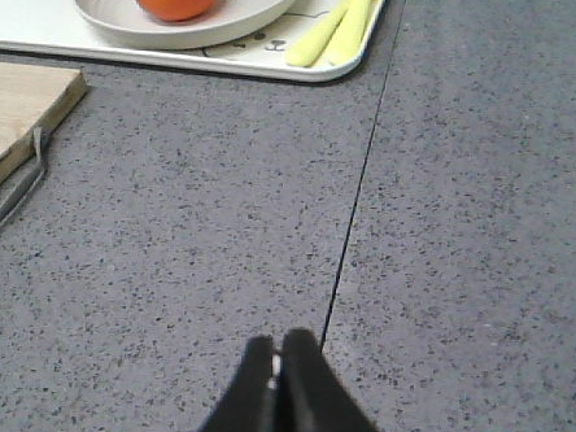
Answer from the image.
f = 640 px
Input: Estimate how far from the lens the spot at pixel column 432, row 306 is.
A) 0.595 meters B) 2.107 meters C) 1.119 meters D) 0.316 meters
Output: D
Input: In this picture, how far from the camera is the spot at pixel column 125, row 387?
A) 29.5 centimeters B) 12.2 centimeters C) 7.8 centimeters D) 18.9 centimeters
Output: A
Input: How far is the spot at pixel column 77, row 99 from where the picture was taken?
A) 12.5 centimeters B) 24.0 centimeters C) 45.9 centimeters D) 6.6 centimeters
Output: C
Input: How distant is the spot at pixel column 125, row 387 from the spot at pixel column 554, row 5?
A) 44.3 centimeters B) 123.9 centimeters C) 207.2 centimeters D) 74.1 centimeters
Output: A
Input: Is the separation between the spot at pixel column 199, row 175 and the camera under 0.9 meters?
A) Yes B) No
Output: A
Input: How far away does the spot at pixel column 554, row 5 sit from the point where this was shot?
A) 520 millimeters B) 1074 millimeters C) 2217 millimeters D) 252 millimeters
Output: A
